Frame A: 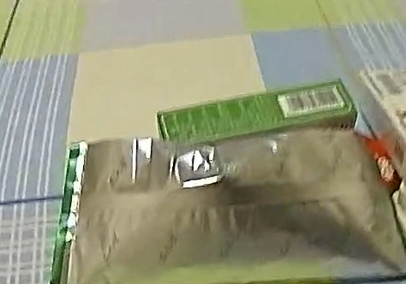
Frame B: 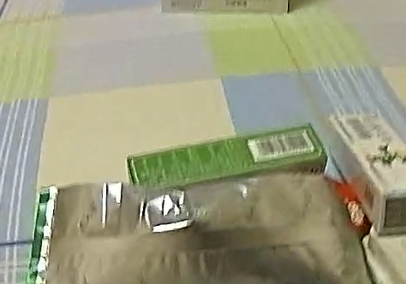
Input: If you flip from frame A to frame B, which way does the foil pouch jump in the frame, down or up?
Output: down
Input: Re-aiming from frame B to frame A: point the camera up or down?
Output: down
